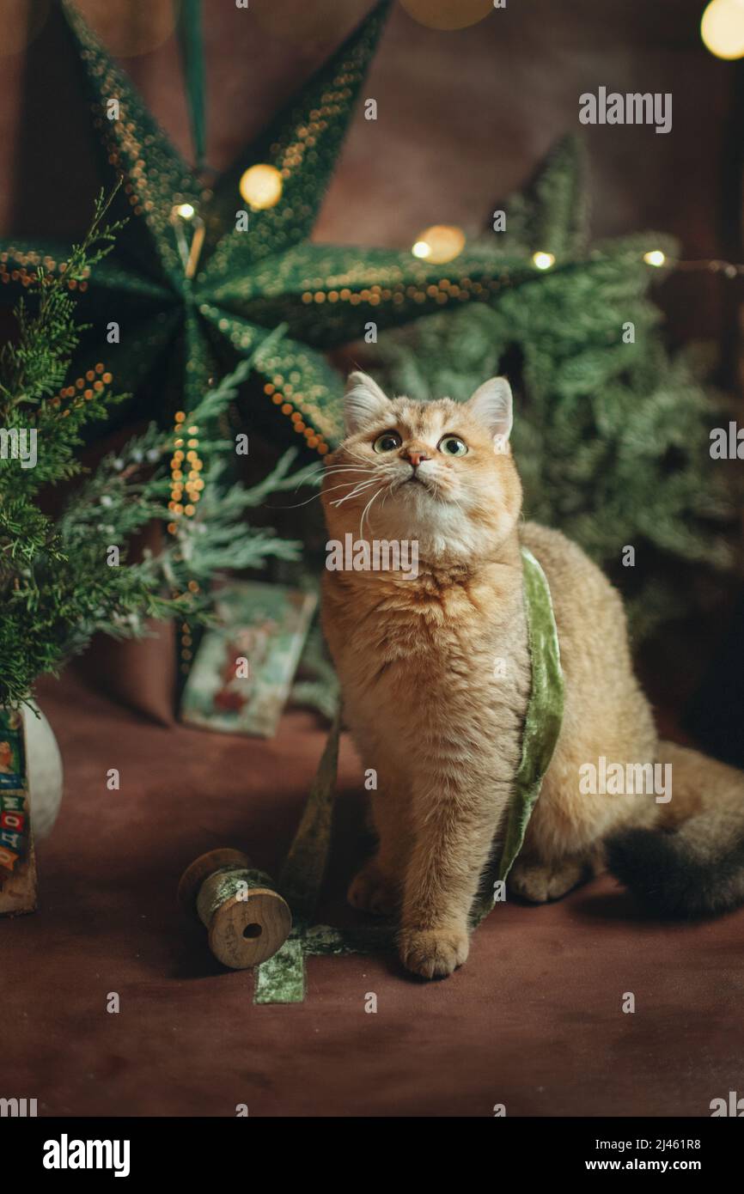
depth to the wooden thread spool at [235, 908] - 66cm
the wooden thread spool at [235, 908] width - 4cm
